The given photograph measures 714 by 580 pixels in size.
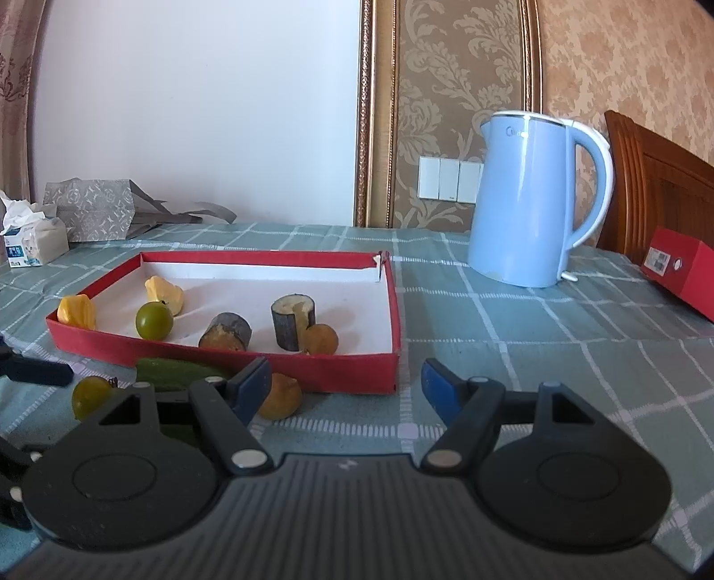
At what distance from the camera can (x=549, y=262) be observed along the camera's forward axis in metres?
0.389

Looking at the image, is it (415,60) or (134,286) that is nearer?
(134,286)

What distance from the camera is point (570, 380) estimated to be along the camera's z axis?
221mm

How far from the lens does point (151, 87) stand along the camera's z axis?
0.699 m

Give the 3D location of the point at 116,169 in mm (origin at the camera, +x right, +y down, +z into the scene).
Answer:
(-698, -346, 793)

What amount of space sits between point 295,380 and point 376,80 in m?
0.622

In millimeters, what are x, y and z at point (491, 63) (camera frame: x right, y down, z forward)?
(316, -479, 556)

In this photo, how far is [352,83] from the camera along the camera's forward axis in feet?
2.236

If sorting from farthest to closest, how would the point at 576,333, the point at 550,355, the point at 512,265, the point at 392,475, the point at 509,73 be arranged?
the point at 509,73 > the point at 512,265 > the point at 576,333 > the point at 550,355 > the point at 392,475

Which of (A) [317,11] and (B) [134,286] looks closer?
(B) [134,286]

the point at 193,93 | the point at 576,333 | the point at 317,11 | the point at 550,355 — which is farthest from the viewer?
the point at 193,93

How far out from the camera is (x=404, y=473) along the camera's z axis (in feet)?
0.167

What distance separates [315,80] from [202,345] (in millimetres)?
704

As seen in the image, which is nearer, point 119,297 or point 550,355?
point 550,355

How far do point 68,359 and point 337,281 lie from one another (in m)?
0.298

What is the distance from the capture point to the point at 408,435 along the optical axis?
0.185 meters

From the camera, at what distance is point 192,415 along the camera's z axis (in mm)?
81

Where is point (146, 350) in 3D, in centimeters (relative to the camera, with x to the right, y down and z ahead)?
(-14.5, 4.9, 20.8)

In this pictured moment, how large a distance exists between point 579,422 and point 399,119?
2.224 feet

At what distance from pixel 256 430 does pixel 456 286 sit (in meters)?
0.300

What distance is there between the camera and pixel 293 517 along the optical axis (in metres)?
0.041

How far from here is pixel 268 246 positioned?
519mm

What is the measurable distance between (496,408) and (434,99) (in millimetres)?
688
